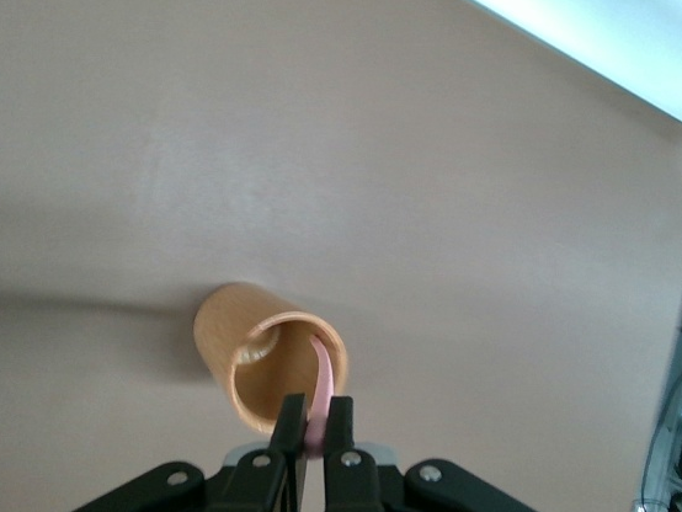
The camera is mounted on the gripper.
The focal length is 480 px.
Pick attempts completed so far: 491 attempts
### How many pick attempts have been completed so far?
491 pick attempts have been completed so far.

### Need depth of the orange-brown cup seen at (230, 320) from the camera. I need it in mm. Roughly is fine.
Approximately 334 millimeters.

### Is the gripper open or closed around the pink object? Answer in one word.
Closed

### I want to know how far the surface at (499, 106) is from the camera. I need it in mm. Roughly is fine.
501 millimeters, roughly.

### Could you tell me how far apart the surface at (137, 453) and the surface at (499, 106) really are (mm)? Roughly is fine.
roughly 477 millimeters

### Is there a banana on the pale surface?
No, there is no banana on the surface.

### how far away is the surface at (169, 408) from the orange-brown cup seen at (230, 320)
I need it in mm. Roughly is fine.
My estimate is 122 millimeters.

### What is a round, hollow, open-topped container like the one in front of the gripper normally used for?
It is normally used for holding things, such as a drink or small utensils.

